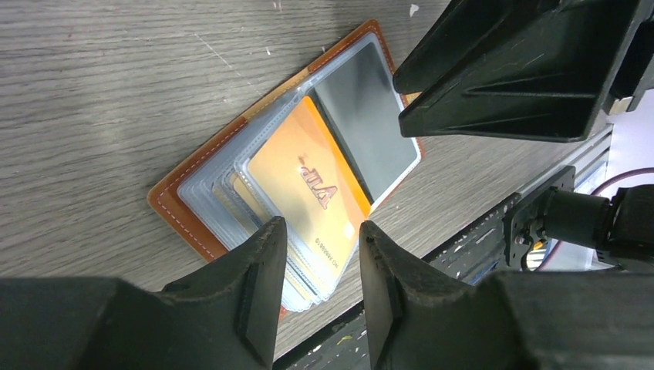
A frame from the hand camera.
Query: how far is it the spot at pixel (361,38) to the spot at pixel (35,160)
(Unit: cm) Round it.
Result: 16cm
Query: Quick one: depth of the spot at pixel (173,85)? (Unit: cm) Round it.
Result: 14cm
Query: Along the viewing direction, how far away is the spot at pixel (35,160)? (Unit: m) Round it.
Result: 0.12m
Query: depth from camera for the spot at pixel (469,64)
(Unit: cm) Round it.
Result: 14cm
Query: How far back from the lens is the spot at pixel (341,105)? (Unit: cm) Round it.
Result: 18cm
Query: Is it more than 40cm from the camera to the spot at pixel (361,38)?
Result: no
